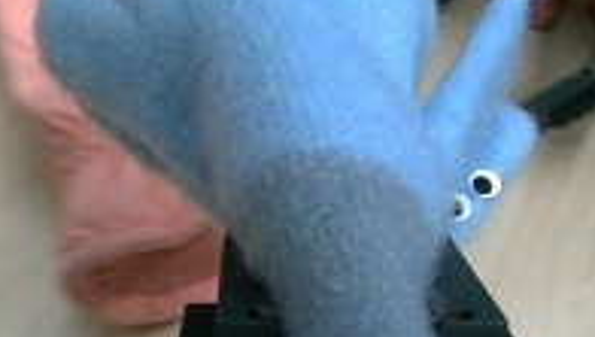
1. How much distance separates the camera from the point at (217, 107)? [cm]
8
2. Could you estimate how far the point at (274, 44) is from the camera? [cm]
8
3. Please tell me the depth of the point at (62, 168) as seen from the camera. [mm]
204
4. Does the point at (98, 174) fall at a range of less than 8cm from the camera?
nope
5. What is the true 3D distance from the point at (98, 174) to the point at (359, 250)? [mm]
134
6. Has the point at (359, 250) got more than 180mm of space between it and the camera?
nope
